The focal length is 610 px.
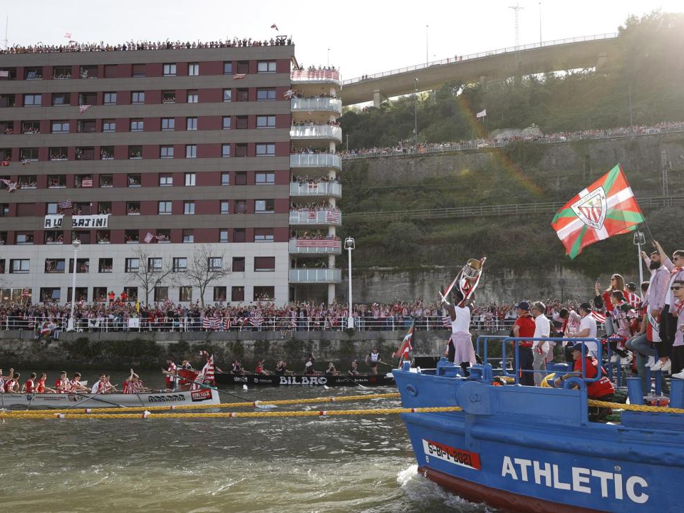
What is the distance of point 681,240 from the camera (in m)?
48.2

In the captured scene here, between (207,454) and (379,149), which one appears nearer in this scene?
(207,454)

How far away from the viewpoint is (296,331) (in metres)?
38.6

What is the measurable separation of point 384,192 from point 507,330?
33016mm

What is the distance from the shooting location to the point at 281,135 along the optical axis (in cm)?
5097

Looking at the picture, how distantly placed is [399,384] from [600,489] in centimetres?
460

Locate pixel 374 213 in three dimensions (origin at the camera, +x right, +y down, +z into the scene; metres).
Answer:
(3.38, -4.47, 63.11)

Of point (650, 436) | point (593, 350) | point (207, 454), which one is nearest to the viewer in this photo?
point (650, 436)

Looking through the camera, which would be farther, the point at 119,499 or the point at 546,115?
the point at 546,115

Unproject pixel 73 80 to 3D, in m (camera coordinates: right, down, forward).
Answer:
(-23.46, -15.44, 54.15)

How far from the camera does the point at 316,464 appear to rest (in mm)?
15130

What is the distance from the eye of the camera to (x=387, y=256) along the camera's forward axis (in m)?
56.3

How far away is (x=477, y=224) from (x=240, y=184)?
2283 cm

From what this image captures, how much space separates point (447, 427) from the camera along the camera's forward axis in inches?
419

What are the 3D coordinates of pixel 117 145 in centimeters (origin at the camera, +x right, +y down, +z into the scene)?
(-1925, -950, 5292)

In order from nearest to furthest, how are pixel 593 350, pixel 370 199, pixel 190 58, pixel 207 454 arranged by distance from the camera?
pixel 593 350
pixel 207 454
pixel 190 58
pixel 370 199

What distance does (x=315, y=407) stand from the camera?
24704 millimetres

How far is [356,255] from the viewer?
57985 millimetres

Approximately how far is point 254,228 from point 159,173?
9.59 metres

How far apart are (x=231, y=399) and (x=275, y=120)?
30479mm

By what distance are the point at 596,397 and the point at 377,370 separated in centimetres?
2718

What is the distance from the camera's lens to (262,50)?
5200 cm

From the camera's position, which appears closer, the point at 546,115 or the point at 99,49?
the point at 99,49
